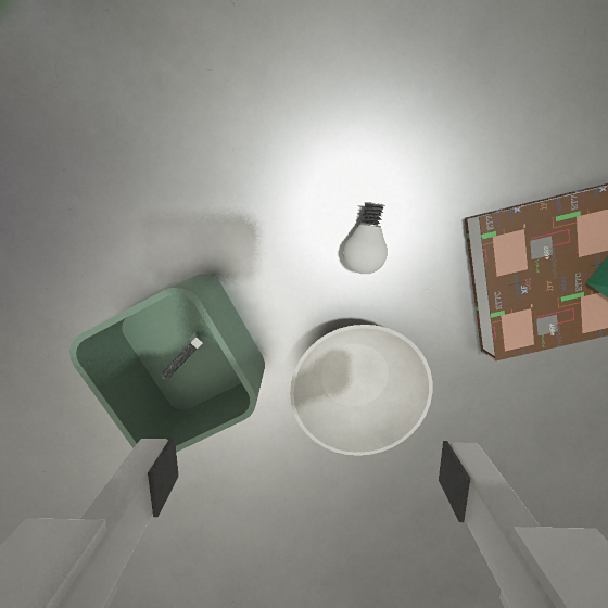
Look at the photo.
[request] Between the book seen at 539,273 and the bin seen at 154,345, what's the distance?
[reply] 0.322 m.
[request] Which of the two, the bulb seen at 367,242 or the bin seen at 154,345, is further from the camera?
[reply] The bin.
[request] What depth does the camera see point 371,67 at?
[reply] 0.249 m.
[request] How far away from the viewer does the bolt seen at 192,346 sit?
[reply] 0.281 m.
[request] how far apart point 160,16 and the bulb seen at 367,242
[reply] 0.220 m.
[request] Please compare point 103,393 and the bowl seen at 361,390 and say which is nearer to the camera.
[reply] Point 103,393.
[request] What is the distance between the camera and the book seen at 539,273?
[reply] 0.261 m.
